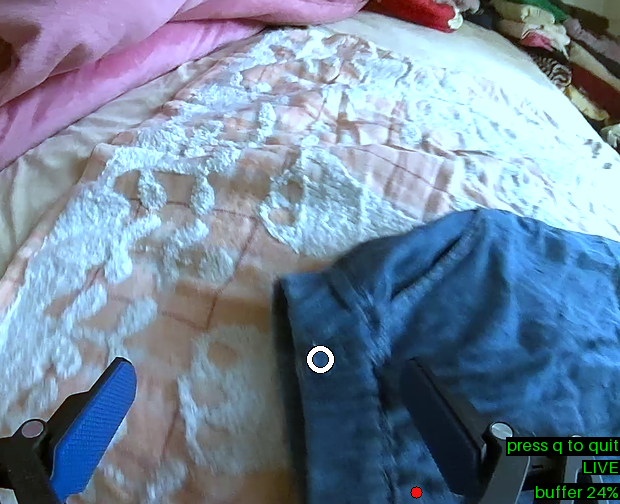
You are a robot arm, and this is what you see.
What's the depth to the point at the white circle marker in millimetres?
135 millimeters.
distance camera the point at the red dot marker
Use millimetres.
103 millimeters.
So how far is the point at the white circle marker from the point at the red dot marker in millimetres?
76 millimeters.
